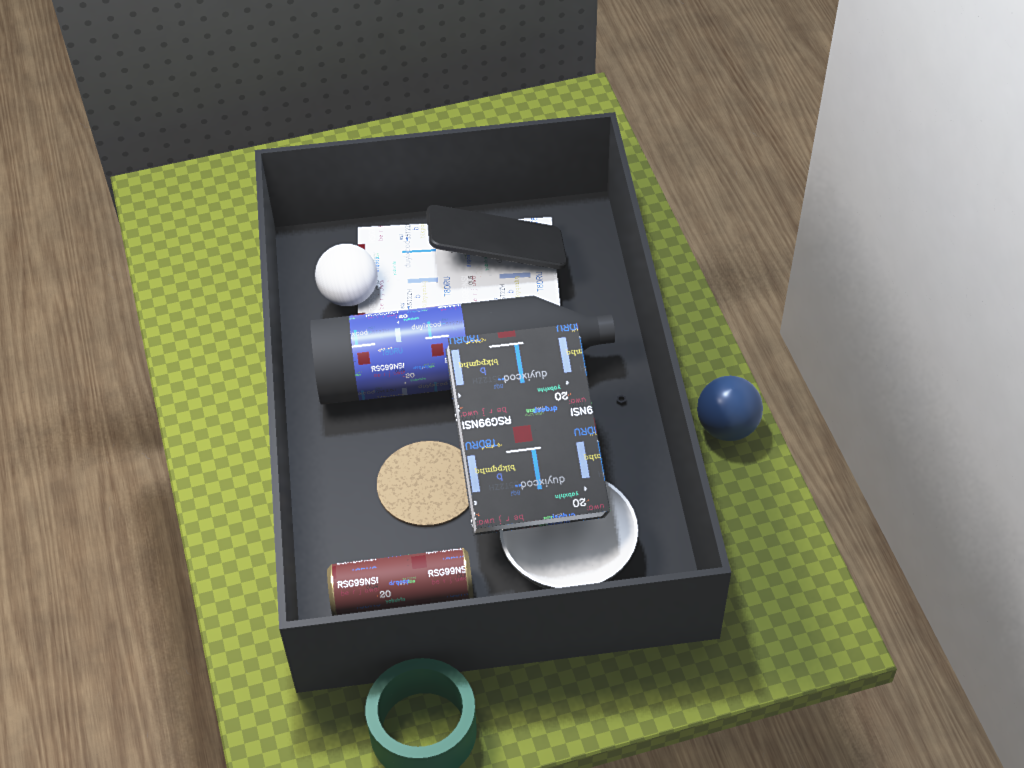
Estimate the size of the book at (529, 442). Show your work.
Real span ≈ 19.3 cm
Endpoints: (513, 331), (542, 525)
Apparent span = √((542 - 513)² + (525 - 331)²) = 196 px
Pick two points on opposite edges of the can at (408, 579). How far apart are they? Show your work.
Real span ≈ 13.3 cm
Endpoints: (328, 590), (470, 572)
Apparent span = √((470 - 328)² + (590 - 572)²) = 143 px
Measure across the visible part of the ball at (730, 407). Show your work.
Real span ≈ 6.5 cm
Endpoints: (730, 376), (730, 440)
Apparent span = 440 - 376 = 64 px
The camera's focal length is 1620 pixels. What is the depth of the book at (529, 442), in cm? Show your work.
Depth = focal length · real span / apparent span = 1620 · 19.3 / 196 = 159.5 cm
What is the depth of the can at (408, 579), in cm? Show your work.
Depth = focal length · real span / apparent span = 1620 · 13.3 / 143 = 150.7 cm
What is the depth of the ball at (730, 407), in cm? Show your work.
Depth = focal length · real span / apparent span = 1620 · 6.5 / 64 = 164.5 cm
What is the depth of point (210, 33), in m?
1.88
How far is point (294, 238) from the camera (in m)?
1.85
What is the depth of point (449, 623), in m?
1.44
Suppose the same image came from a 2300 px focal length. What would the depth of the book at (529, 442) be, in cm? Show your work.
Depth = focal length · real span / apparent span = 2300 · 19.3 / 196 = 226.5 cm
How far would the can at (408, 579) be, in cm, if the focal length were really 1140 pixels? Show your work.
Depth = focal length · real span / apparent span = 1140 · 13.3 / 143 = 106.0 cm
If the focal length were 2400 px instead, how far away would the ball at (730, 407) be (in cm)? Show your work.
Depth = focal length · real span / apparent span = 2400 · 6.5 / 64 = 243.8 cm
